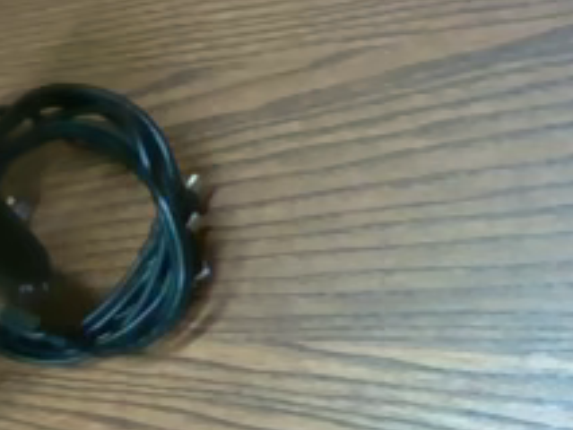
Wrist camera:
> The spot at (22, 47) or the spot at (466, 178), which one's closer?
the spot at (466, 178)
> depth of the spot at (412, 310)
0.334 metres
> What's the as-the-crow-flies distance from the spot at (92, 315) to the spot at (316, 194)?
0.107 metres
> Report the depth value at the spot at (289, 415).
0.341 metres
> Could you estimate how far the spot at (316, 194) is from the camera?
0.361 metres
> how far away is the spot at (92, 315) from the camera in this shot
0.368 metres
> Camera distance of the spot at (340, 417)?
0.333 metres
